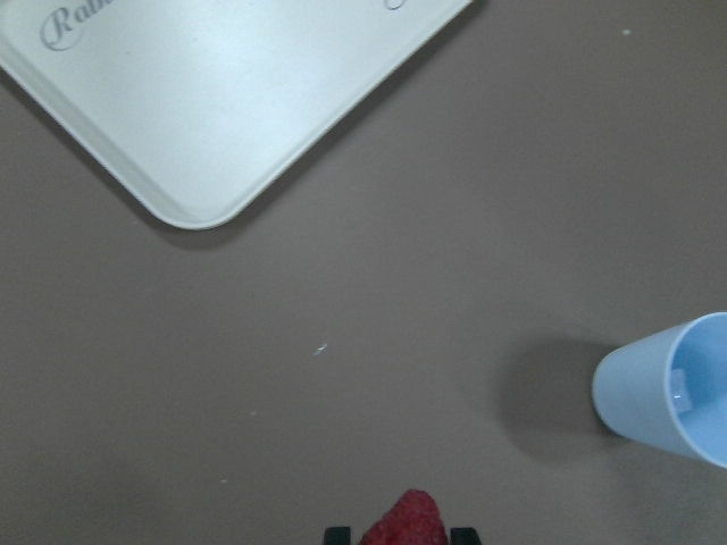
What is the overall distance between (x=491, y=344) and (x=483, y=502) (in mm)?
96

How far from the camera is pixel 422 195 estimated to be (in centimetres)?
36.2

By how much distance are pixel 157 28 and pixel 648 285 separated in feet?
1.256

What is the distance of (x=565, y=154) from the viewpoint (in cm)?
39.0

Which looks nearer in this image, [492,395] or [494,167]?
[492,395]

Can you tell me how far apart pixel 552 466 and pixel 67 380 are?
11.46 inches

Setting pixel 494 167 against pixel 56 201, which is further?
pixel 494 167

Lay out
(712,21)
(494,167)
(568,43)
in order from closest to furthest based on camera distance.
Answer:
1. (494,167)
2. (568,43)
3. (712,21)

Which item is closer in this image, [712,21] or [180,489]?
[180,489]

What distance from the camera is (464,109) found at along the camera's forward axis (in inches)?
15.16

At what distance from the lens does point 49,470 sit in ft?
0.924

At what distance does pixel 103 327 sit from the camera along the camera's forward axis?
0.999 ft

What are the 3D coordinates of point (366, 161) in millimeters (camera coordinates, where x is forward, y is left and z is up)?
(361, -2, 78)

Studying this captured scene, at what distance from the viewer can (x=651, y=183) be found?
0.397 meters

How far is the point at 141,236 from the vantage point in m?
0.320

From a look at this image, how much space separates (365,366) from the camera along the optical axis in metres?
0.326

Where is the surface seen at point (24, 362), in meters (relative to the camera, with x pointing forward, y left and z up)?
(0.292, 0.188, -0.048)

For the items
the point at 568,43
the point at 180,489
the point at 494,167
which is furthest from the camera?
the point at 568,43

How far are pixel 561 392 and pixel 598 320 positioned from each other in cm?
5.7

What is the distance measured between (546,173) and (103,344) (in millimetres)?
314

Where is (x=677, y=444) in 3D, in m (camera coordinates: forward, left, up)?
(0.259, -0.154, -0.083)

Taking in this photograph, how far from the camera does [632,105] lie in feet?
1.358

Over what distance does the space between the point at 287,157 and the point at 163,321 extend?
0.428ft
